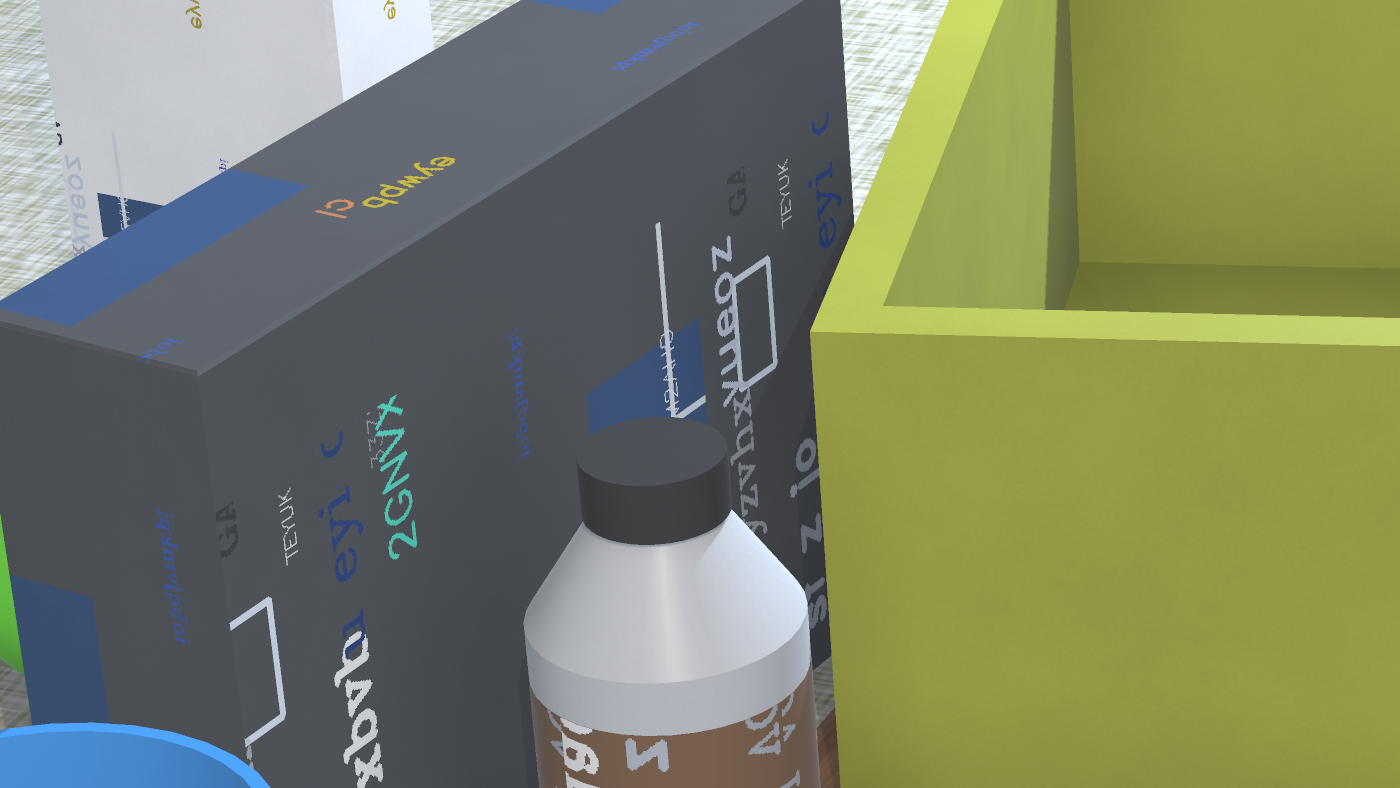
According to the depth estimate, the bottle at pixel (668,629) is 952 millimeters from the camera.
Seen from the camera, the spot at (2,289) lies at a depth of 1344 millimeters.
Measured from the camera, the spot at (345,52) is 1165 millimeters away.
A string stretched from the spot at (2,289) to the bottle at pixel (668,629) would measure 440 millimeters.
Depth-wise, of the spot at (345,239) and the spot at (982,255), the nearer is the spot at (345,239).
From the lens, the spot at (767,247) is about 1067 millimeters away.
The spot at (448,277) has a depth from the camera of 970 millimeters.
